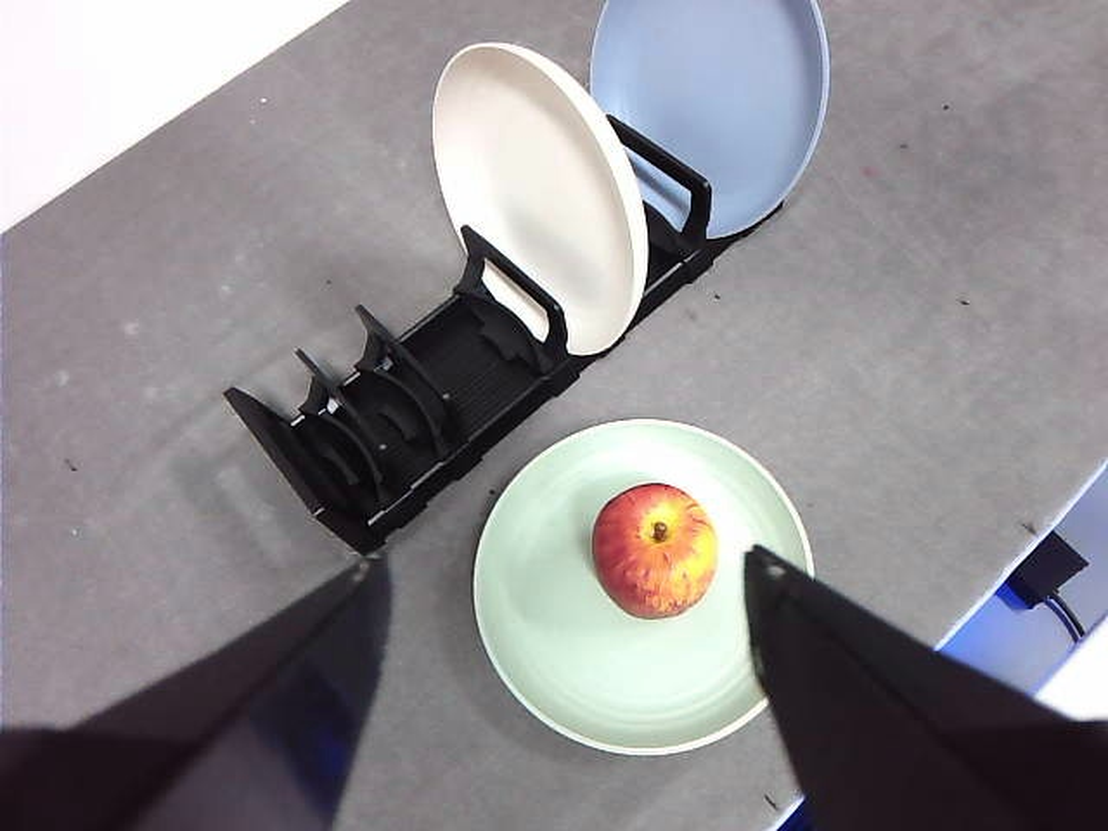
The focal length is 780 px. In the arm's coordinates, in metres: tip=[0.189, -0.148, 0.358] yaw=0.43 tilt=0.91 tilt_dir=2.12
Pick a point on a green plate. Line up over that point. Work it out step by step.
Green plate: at (620, 682)
Spot straight below the gripper: (671, 796)
Offset right in the picture ≈ -0.025 m
Offset up in the picture ≈ 0.059 m
Picture right, in the arm's axes = (cos(yaw), sin(yaw)) = (cos(0.43), sin(0.43)) = (0.909, 0.417)
Picture up, in the arm's axes = (-sin(yaw), cos(yaw)) = (-0.417, 0.909)
Move = offset right × picture right + offset up × picture up = -0.025 × (0.909, 0.417) + 0.059 × (-0.417, 0.909) = (-0.047, 0.043) m
New position = tip + move = (0.189, -0.148) + (-0.047, 0.043) = (0.142, -0.105) m
Length of the move = √((-0.047)² + 0.043²) = 0.064 m
Lined up already (within 0.02 m)? 0.064 ≥ 0.02, so no
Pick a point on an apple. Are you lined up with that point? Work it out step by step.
Apple: at (655, 544)
Spot straight below the gripper: (671, 796)
Offset right in the picture ≈ 0.003 m
Offset up in the picture ≈ 0.115 m
Picture right, in the arm's axes = (cos(yaw), sin(yaw)) = (cos(0.43), sin(0.43)) = (0.909, 0.417)
Picture up, in the arm's axes = (-sin(yaw), cos(yaw)) = (-0.417, 0.909)
Move = offset right × picture right + offset up × picture up = 0.003 × (0.909, 0.417) + 0.115 × (-0.417, 0.909) = (-0.045, 0.106) m
New position = tip + move = (0.189, -0.148) + (-0.045, 0.106) = (0.144, -0.042) m
Length of the move = √((-0.045)² + 0.106²) = 0.115 m
Lined up (within 0.02 m)? 0.115 ≥ 0.02, so no
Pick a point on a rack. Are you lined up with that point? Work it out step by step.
Rack: at (374, 440)
Spot straight below the gripper: (671, 796)
Offset right in the picture ≈ -0.186 m
Offset up in the picture ≈ 0.222 m
Picture right, in the arm's axes = (cos(yaw), sin(yaw)) = (cos(0.43), sin(0.43)) = (0.909, 0.417)
Picture up, in the arm's axes = (-sin(yaw), cos(yaw)) = (-0.417, 0.909)
Move = offset right × picture right + offset up × picture up = -0.186 × (0.909, 0.417) + 0.222 × (-0.417, 0.909) = (-0.262, 0.124) m
New position = tip + move = (0.189, -0.148) + (-0.262, 0.124) = (-0.073, -0.024) m
Length of the move = √((-0.262)² + 0.124²) = 0.290 m
Lined up (within 0.02 m)? 0.290 ≥ 0.02, so no
